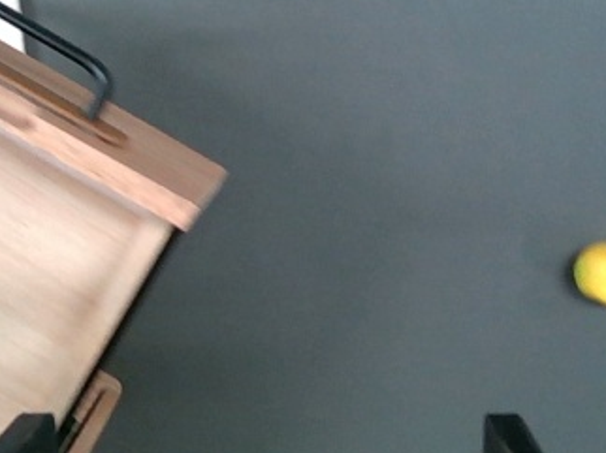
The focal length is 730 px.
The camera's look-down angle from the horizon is 76°.
